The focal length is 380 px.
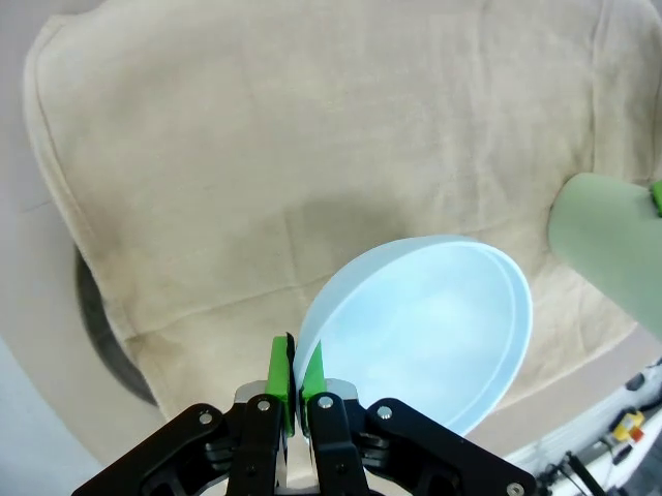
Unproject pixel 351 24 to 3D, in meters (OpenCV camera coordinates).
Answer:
(0.011, -0.108, 0.154)

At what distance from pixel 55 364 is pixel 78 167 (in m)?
0.14

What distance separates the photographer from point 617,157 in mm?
211

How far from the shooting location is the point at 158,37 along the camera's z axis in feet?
0.45

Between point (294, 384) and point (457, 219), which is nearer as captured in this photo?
point (294, 384)

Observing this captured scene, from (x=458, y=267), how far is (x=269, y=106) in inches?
4.34

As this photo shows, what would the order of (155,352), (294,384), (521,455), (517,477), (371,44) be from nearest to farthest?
(517,477)
(294,384)
(371,44)
(155,352)
(521,455)

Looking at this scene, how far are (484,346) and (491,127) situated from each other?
0.12m

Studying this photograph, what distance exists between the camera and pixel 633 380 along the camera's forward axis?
0.56m

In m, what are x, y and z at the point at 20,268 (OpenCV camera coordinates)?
(-0.184, 0.009, 0.171)

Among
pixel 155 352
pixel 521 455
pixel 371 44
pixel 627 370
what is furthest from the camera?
pixel 521 455

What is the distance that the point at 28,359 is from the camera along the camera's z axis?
19.4 centimetres

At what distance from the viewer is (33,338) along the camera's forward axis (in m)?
0.19

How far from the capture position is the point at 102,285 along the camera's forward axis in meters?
0.16

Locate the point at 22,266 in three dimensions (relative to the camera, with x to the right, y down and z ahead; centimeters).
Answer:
(-18.2, 0.7, 17.1)

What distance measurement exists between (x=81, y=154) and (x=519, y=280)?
0.669ft

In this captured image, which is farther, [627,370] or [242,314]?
[627,370]

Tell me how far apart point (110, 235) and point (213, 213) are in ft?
0.18

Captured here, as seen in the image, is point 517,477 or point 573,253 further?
point 573,253

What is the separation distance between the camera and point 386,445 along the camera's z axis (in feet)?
0.32

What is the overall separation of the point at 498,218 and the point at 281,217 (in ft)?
0.42

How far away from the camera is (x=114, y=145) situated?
0.507 feet

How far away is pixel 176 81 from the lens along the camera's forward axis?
0.15 metres
